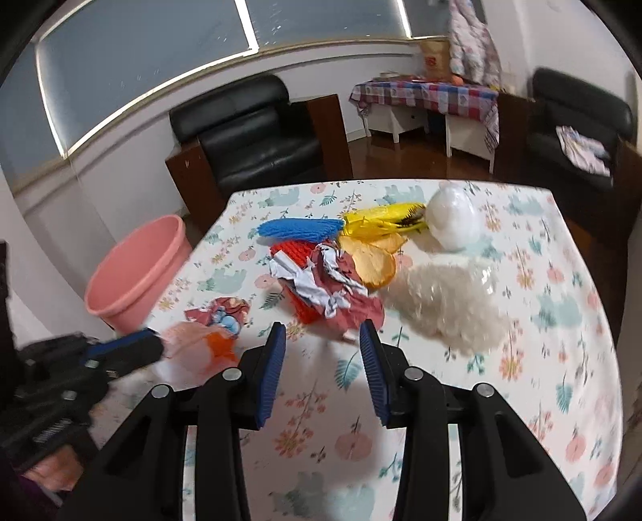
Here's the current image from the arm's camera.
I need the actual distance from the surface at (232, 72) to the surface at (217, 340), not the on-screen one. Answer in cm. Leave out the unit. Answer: 184.5
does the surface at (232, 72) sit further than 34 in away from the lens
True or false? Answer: true
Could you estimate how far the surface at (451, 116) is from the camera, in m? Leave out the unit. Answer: 1.221
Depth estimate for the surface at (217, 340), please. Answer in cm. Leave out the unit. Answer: 13.3
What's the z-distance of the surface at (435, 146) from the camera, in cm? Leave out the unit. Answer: 165.6
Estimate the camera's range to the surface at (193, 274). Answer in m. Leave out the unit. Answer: 0.289
